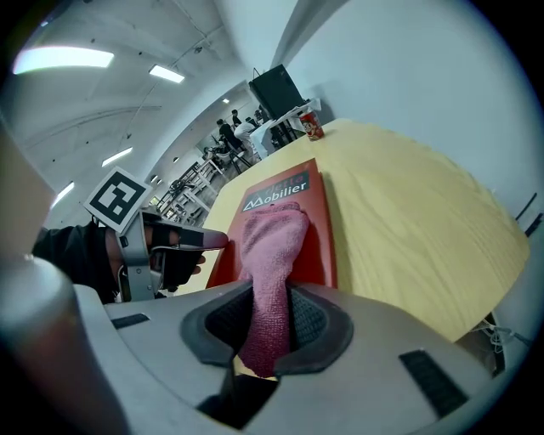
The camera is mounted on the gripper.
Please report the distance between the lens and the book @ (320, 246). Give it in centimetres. 11.4 cm, roughly.
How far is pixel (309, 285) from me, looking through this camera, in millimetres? Approximately 88 mm.
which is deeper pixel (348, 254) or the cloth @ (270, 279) It's pixel (348, 254).
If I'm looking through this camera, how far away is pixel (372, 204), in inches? Looks like 5.6 in.
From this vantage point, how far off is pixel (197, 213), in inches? It's about 119.8 in away.
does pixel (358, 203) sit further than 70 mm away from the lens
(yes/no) Yes
